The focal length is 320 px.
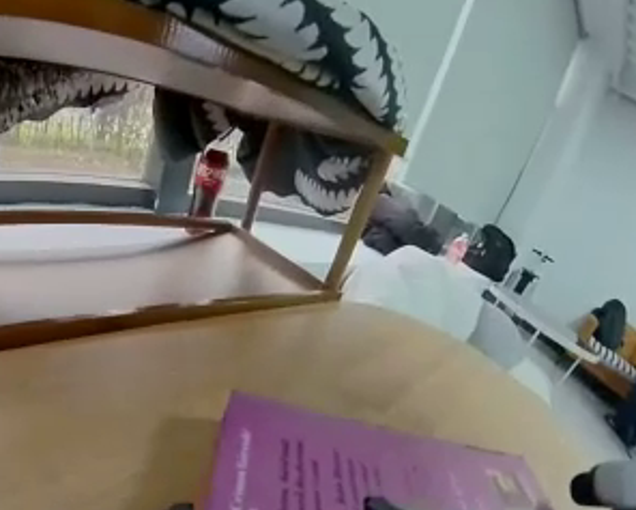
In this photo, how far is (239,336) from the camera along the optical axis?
0.278m

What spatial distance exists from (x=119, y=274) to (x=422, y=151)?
1.266 metres

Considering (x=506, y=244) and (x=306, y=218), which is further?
(x=506, y=244)

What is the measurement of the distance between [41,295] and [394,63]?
15.74 inches

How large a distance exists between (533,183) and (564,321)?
147.9cm

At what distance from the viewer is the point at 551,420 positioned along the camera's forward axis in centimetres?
36.2

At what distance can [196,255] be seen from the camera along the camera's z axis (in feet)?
1.552

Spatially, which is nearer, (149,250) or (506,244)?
(149,250)

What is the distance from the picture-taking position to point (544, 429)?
1.085ft

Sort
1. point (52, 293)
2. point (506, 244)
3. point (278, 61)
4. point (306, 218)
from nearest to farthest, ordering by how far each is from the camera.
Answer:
1. point (278, 61)
2. point (52, 293)
3. point (306, 218)
4. point (506, 244)

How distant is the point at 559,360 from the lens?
2.601 m

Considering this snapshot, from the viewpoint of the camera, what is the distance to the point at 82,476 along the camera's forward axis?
0.338ft

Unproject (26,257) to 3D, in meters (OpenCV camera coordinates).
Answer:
(-0.351, -0.020, 0.314)

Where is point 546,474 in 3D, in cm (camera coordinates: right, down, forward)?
(23.8, 19.7, 24.2)

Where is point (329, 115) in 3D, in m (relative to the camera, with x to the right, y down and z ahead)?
(0.012, -0.128, 0.302)

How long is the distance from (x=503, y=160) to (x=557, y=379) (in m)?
1.648

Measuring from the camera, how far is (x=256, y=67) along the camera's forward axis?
0.226 meters

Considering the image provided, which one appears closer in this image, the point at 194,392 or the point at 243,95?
the point at 194,392

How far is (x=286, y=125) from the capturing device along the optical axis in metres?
0.552

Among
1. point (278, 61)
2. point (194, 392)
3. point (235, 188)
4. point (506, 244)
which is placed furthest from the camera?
point (506, 244)

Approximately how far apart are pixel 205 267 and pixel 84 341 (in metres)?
0.243

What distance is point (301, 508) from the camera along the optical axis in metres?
0.113

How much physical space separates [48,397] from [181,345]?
0.109 m
